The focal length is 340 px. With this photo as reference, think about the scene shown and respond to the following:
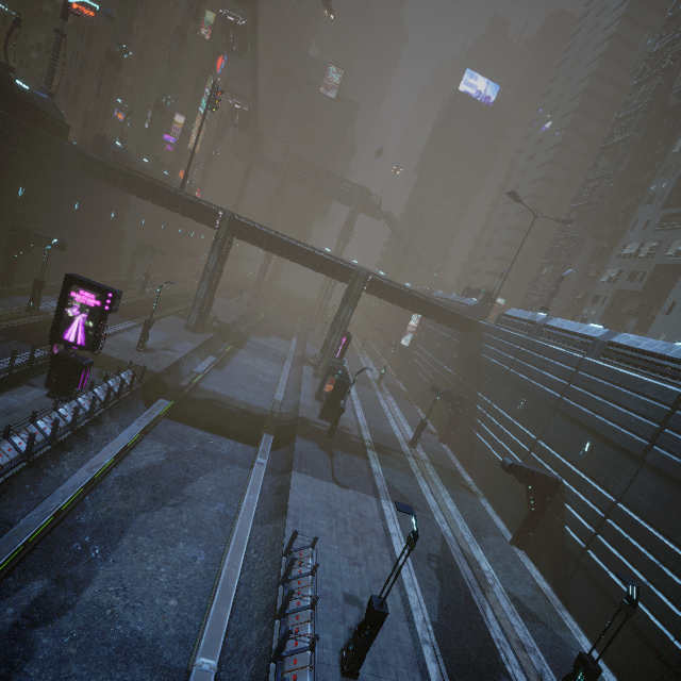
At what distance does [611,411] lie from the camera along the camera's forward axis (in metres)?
18.3

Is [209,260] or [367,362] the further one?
[367,362]

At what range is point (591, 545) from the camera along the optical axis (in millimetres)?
16766

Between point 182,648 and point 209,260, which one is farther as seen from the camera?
point 209,260

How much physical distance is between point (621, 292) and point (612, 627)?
115 feet

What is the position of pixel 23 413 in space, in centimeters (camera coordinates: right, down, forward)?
(-1376, 317, 1480)

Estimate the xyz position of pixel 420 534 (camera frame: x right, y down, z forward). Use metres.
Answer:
(4.21, 10.18, 17.84)

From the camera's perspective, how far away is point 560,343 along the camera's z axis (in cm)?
2412

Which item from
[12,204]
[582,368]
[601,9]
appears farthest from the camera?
[601,9]

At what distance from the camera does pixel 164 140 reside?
58.7m

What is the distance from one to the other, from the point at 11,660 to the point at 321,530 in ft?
33.0

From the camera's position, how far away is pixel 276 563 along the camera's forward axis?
1312 centimetres

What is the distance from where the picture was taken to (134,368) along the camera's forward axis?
878 inches

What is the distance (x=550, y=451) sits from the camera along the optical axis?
21.0 m

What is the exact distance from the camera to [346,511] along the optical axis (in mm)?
17234

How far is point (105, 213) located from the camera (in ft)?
116

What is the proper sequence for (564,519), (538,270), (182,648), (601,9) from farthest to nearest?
(601,9), (538,270), (564,519), (182,648)

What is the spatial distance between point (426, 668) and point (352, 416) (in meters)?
18.9

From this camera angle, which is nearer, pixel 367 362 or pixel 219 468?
pixel 219 468

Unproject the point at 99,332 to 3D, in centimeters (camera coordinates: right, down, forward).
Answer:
(-1140, -38, 1611)

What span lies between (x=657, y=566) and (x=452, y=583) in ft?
27.1

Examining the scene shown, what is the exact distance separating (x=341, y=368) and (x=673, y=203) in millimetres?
39991

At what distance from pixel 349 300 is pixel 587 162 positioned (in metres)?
59.5
